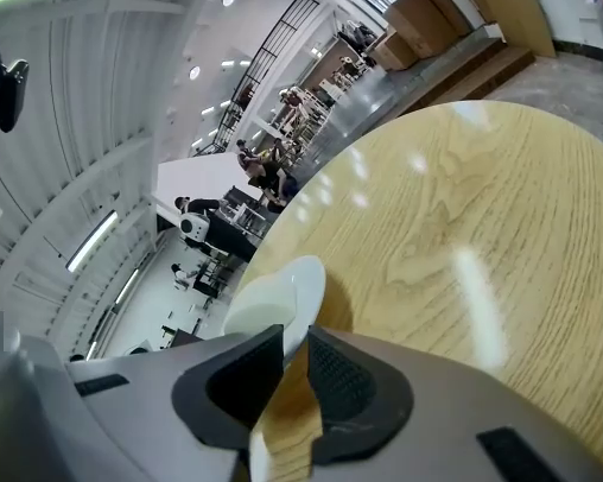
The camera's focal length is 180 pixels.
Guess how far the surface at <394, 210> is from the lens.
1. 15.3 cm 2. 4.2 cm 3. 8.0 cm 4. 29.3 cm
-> 1. 15.3 cm
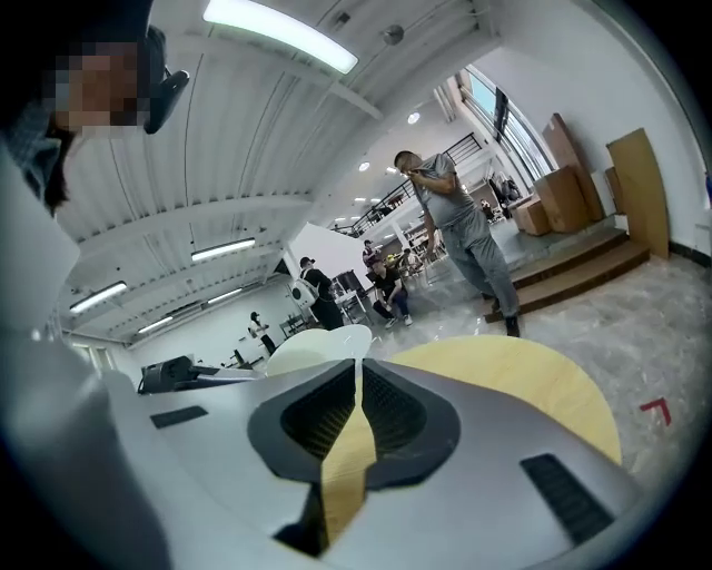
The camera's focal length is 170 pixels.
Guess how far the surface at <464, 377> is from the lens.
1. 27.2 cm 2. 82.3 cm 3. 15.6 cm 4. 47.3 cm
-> 1. 27.2 cm
